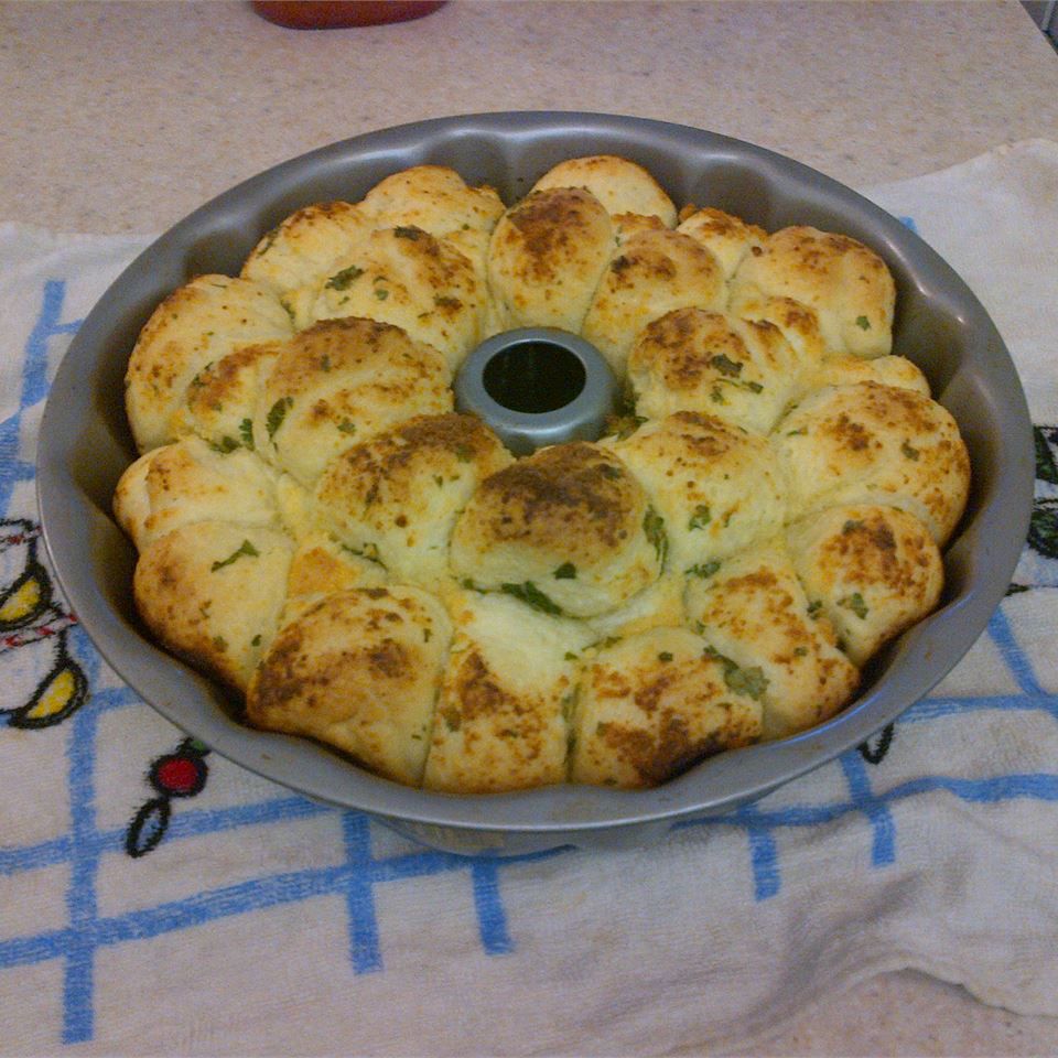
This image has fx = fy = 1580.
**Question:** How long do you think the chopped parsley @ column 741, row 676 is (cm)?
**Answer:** about 1.7 cm

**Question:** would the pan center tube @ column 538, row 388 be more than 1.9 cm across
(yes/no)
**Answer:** yes

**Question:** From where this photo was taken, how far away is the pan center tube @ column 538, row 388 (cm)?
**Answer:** about 43.9 cm

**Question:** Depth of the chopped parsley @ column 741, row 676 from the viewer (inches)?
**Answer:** about 15.0 in

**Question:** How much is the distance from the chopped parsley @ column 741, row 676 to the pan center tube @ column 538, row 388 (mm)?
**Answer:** about 106 mm

